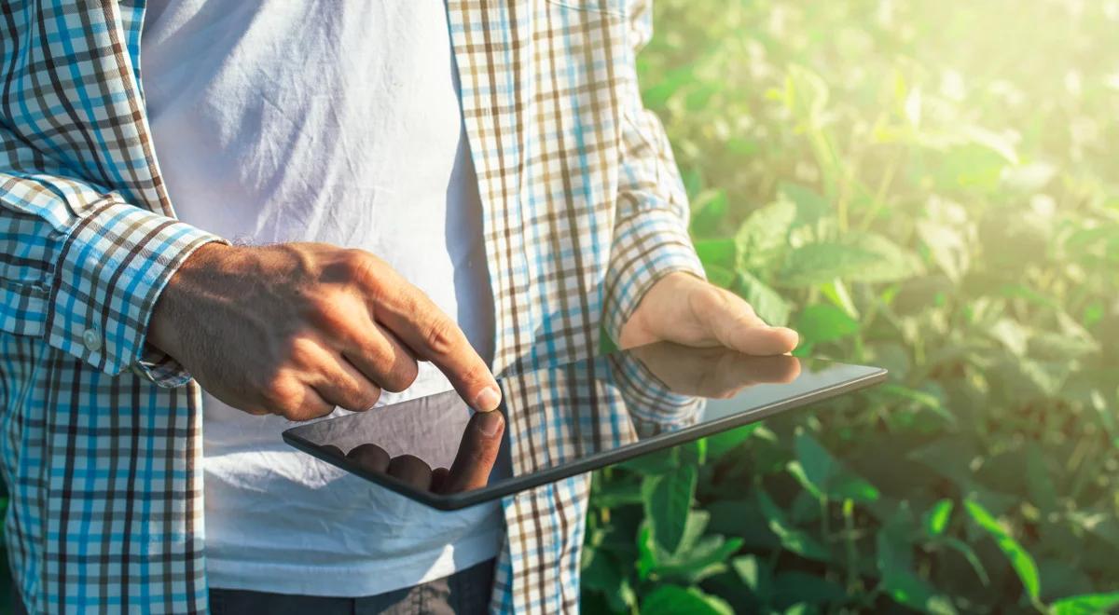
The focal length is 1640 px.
closer one? the spot at <507, 108> / the green leaf near <1007, 548>
Reply in plain English. The spot at <507, 108> is the nearer one.
The spot at <757, 182> nearer to the lens than the spot at <521, 243>? Answer yes or no. No
Camera-to-spot at <522, 93> range? Reply in plain English. It's 85.5 cm away.
